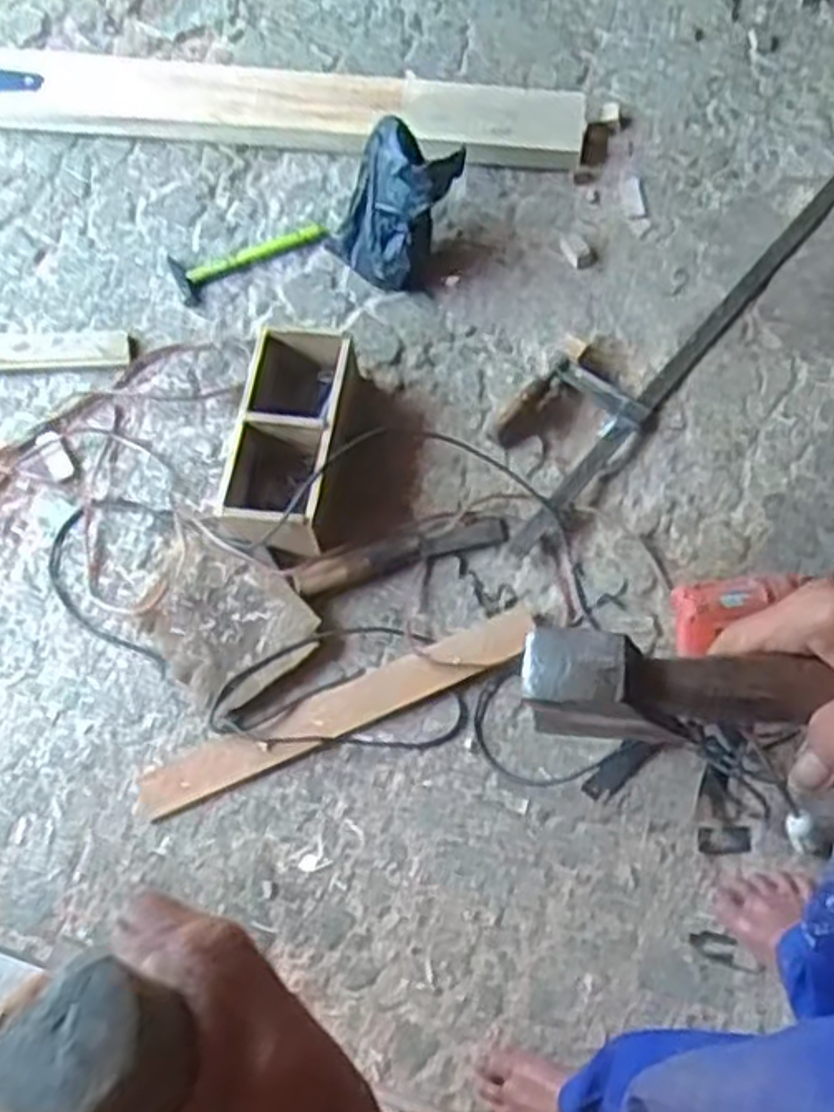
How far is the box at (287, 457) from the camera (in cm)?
140.7
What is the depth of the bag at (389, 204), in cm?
152.1
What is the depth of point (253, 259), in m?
1.565
